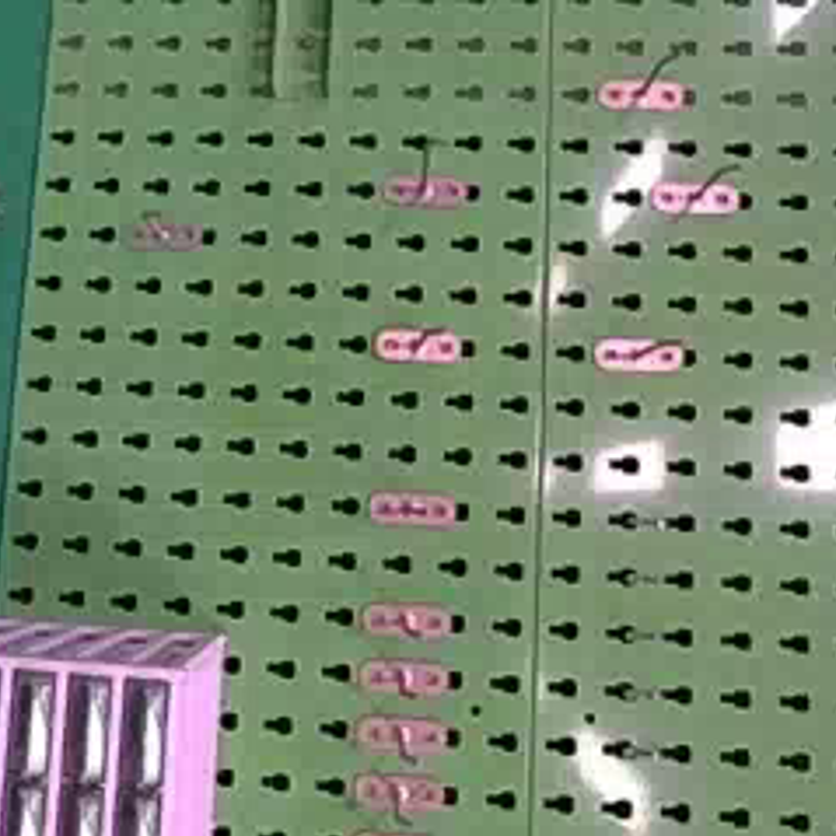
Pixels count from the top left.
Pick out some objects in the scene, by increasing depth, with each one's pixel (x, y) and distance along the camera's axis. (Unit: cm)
pink pegboard hook: [400, 795], 66.5 cm
pink pegboard hook: [414, 739], 66.8 cm
pink pegboard hook: [414, 680], 67.2 cm
pink pegboard hook: [379, 620], 68.2 cm
pink pegboard hook: [620, 355], 68.9 cm
pink pegboard hook: [386, 508], 69.3 cm
pink pegboard hook: [400, 344], 70.1 cm
pink pegboard hook: [669, 197], 70.1 cm
pink pegboard hook: [435, 194], 71.5 cm
pink pegboard hook: [617, 96], 71.5 cm
pink pegboard hook: [152, 232], 73.1 cm

